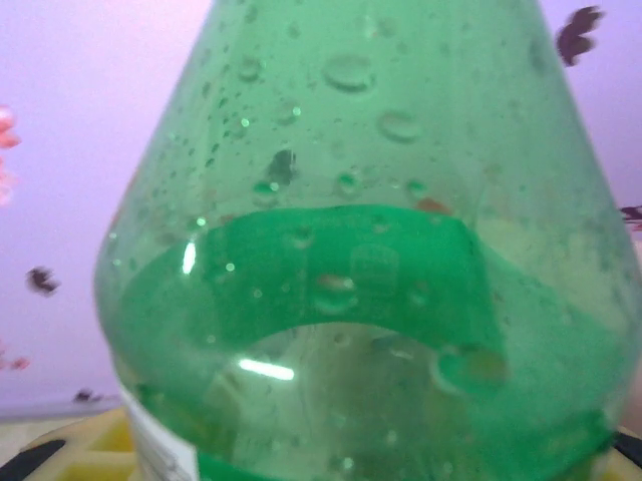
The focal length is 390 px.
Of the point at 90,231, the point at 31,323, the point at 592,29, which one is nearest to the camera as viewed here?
the point at 592,29

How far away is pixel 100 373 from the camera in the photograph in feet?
1.855

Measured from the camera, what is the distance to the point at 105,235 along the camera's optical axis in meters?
0.428

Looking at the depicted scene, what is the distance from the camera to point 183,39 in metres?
0.316

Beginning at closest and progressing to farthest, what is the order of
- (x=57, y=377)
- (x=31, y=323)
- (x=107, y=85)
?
(x=107, y=85), (x=31, y=323), (x=57, y=377)

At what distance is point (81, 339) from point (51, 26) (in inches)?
15.26

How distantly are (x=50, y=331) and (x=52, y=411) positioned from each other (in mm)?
158

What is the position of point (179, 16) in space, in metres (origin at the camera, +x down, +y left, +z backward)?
(-0.178, 0.114, -0.306)

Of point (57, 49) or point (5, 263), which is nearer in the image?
point (57, 49)

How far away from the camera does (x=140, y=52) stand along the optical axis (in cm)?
32.1

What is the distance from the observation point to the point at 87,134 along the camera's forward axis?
36.2 centimetres

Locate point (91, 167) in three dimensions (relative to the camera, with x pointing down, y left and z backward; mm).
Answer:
(-72, 228, -381)

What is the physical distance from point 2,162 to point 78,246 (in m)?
0.108

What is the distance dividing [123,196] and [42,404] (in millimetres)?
419

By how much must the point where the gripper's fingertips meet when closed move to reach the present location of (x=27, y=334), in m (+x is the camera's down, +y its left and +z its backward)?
(0.088, 0.399, -0.426)

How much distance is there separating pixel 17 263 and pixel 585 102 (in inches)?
24.16

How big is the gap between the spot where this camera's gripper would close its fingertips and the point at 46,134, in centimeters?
39.9

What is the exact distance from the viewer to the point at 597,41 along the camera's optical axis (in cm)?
31.1

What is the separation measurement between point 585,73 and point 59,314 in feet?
2.071

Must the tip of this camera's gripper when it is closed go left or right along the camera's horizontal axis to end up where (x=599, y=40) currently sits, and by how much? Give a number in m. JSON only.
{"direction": "right", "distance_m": 0.220}

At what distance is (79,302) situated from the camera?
485mm

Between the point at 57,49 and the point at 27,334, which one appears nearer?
the point at 57,49

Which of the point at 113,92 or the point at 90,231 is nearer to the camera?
the point at 113,92

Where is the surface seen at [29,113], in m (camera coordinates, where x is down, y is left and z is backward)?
(-0.116, 0.267, -0.351)

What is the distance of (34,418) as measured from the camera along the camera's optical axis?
0.572 metres

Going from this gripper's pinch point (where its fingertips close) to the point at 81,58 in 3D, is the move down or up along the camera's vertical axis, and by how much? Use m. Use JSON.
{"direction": "up", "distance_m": 0.190}

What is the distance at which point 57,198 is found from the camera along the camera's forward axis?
40.1 cm
